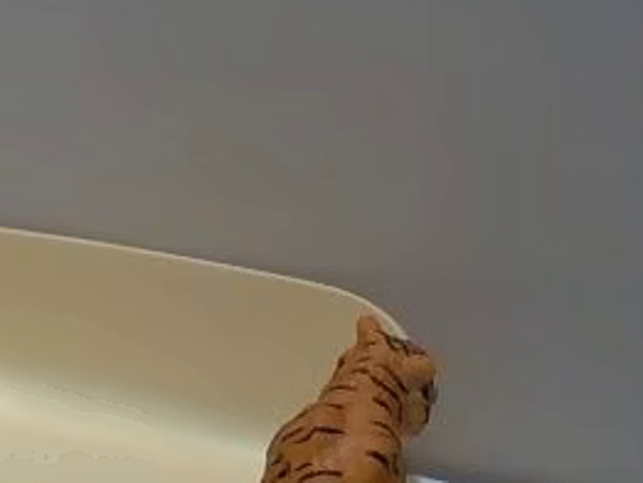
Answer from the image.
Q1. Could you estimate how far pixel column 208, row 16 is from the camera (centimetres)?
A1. The depth is 34.6 centimetres.

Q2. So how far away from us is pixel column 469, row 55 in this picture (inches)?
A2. Looks like 12.9 inches.

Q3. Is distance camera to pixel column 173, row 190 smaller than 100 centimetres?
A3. yep

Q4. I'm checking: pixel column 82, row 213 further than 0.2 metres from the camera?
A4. yep

